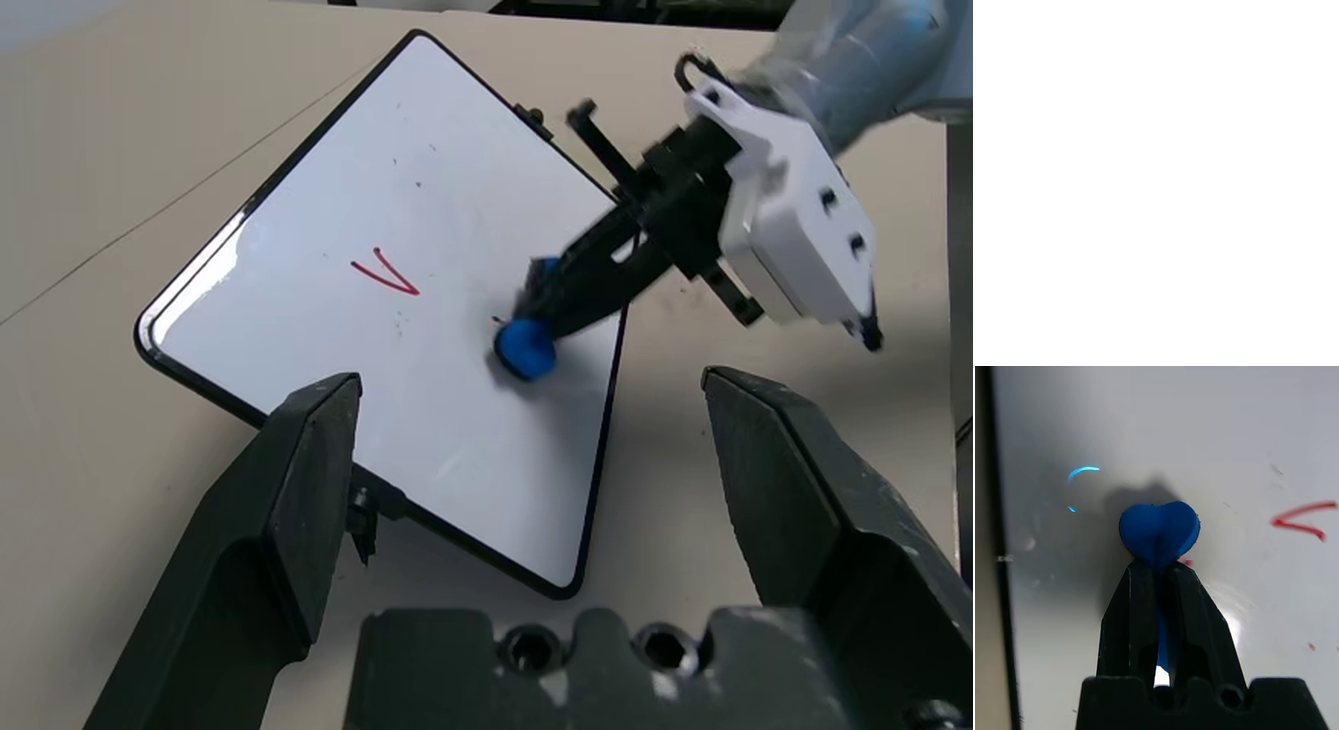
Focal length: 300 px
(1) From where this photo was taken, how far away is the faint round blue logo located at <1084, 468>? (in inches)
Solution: 4.8 inches
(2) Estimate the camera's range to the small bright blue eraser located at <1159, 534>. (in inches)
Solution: 4.7 inches
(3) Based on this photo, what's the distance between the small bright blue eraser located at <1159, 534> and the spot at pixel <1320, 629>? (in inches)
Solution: 4.0 inches
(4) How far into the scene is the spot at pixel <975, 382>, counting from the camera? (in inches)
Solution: 4.2 inches
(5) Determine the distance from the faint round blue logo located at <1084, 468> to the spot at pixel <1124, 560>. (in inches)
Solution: 1.7 inches
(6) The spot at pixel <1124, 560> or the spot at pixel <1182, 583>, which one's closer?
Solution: the spot at pixel <1182, 583>
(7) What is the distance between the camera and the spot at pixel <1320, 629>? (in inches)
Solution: 6.2 inches
